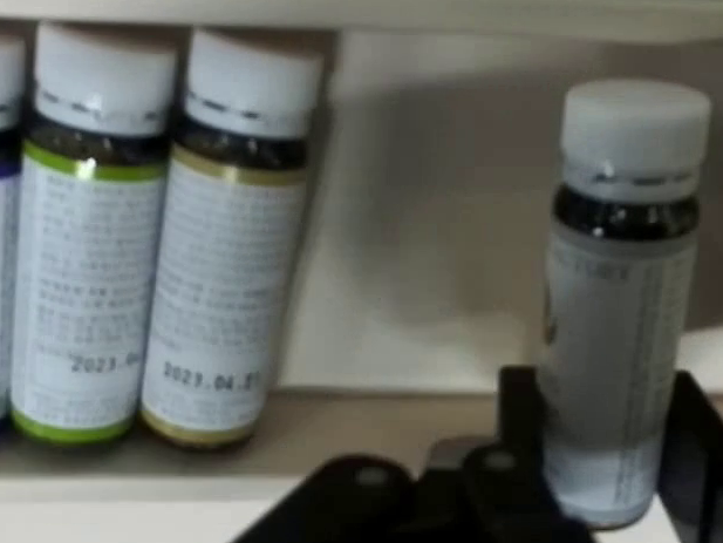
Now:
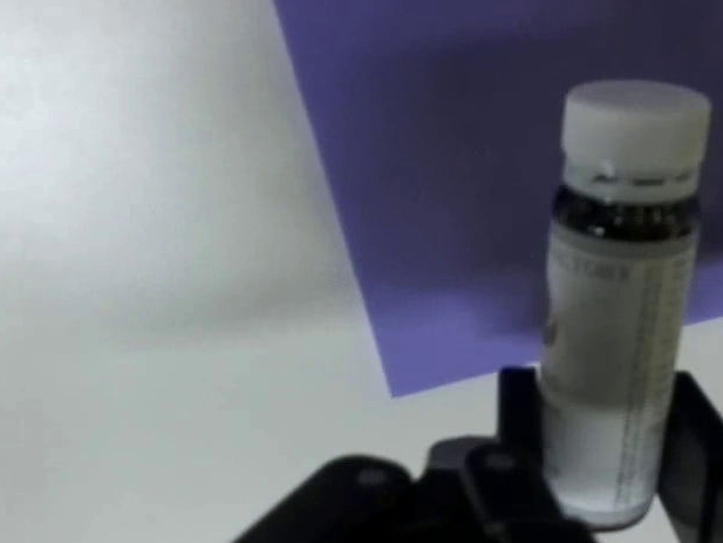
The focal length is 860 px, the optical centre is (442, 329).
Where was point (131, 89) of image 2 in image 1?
out of view
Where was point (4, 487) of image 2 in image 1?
out of view
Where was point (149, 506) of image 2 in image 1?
out of view
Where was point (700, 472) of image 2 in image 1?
on the gripper
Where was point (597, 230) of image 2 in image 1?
moved
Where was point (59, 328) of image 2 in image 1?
out of view
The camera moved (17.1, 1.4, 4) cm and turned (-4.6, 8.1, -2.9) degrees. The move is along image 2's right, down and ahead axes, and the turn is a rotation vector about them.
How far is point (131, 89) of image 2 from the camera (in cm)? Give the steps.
In image 1: out of view, so can't triangulate
Depth by eye ≈ 16.7 cm
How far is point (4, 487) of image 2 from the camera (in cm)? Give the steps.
In image 1: out of view, so can't triangulate
Depth by eye ≈ 21.2 cm
